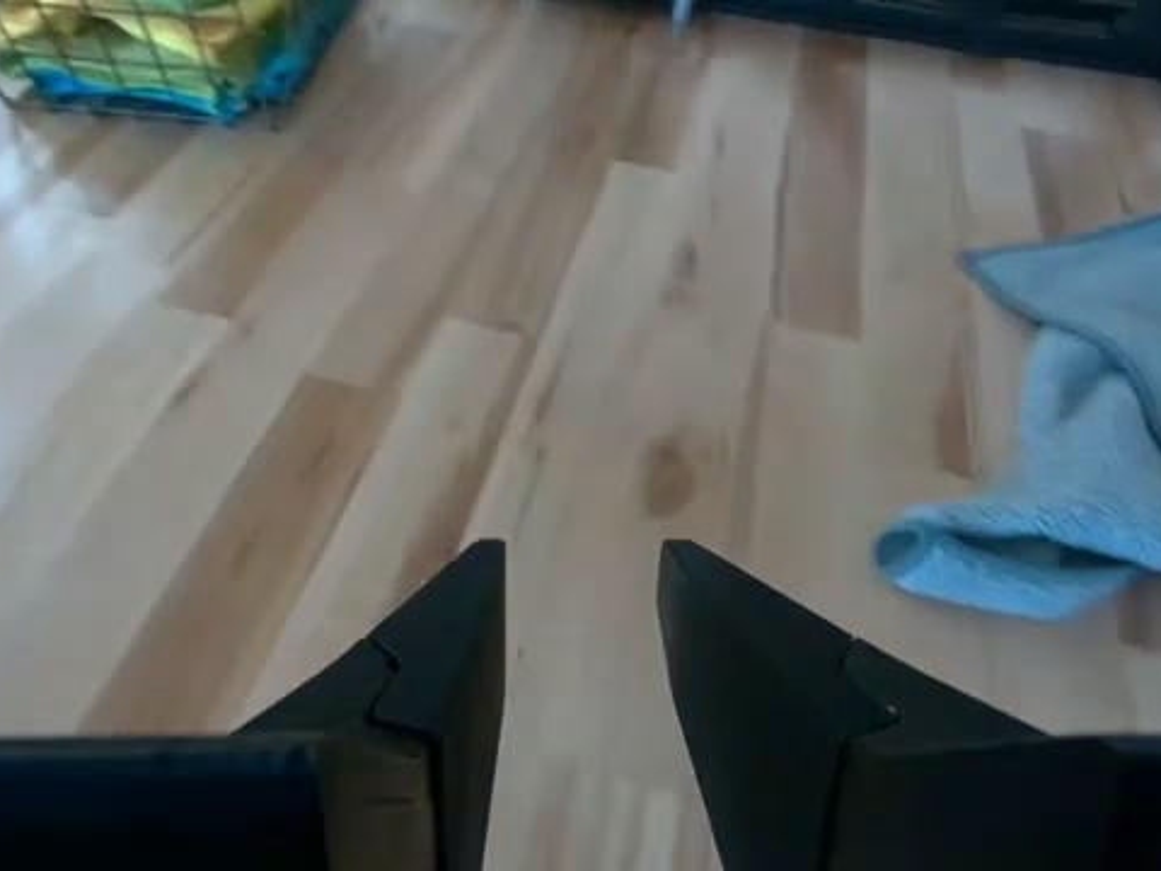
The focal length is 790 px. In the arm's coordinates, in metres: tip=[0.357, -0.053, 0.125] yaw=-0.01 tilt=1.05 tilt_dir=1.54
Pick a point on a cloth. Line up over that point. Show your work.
Cloth: at (1142, 487)
Spot straight below the gripper: (542, 834)
Gap right in the picture: about 0.202 m
Gap up in the picture: about 0.101 m
Picture right, in the arm's axes = (cos(yaw), sin(yaw)) = (cos(-0.01), sin(-0.01)) = (1.000, -0.010)
Picture up, in the arm's axes = (-sin(yaw), cos(yaw)) = (0.010, 1.000)
Move = gap right * picture right + gap up * picture up = 0.202 * (1.000, -0.010) + 0.101 * (0.010, 1.000) = (0.203, 0.099) m
Target = tip + move = (0.357, -0.053) + (0.203, 0.099) = (0.560, 0.046) m
Length of the move = sqrt(0.203^2 + 0.099^2) = 0.226 m
Lined up already (within 0.02 m)? 0.226 >= 0.02, so no
